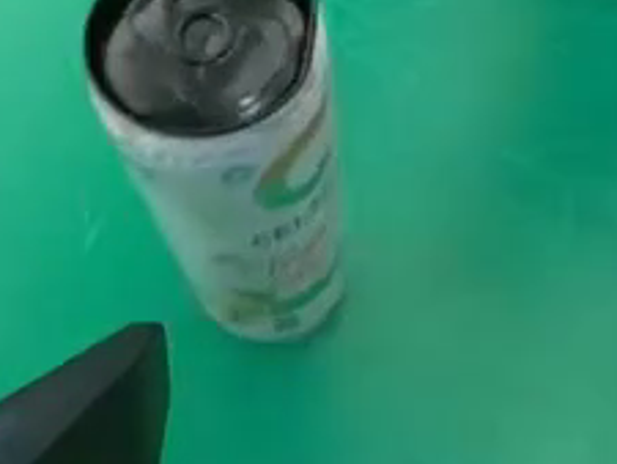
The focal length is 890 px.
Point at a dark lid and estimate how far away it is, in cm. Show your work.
Position in the image: (201, 20)
Endpoints: (86, 35), (311, 35)
Apparent size = 311 - 86 = 225 px
Real size ≈ 5.2 cm
Depth = focal length · real size / apparent size = 890 · 5.2 / 225 = 20.6 cm
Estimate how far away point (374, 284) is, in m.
0.344
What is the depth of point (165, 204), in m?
0.228
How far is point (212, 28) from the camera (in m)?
0.204
